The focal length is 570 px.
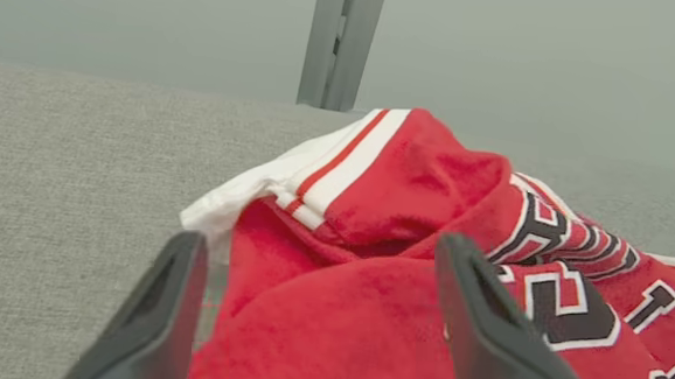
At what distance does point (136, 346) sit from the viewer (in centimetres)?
7.4

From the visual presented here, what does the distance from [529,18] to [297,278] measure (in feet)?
2.094

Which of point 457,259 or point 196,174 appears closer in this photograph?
point 457,259

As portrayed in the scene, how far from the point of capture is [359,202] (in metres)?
0.208

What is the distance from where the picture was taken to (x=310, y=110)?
16.62 inches

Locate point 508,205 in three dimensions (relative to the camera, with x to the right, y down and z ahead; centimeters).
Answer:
(6.2, 0.6, 21.0)

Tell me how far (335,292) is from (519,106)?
2.209 feet

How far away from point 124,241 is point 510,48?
0.633m

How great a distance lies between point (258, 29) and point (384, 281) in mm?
540

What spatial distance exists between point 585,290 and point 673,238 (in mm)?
187

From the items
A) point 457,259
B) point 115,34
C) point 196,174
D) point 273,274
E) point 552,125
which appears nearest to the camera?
point 457,259

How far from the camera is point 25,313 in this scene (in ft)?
0.654

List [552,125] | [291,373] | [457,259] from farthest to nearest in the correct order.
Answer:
[552,125] > [291,373] > [457,259]

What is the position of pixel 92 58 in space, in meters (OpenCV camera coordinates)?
(-0.288, -0.155, 0.661)

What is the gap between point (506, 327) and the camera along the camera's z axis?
0.082m

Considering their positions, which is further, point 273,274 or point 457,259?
point 273,274

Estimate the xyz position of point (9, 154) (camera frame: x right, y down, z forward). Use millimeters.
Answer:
(-165, -18, 276)

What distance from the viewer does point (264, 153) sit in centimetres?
33.8

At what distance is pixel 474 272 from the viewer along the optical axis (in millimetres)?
95

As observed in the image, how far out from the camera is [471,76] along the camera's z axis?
76.3cm

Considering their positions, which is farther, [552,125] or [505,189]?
[552,125]

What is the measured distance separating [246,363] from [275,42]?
56.2 centimetres

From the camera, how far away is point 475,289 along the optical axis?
3.58 inches
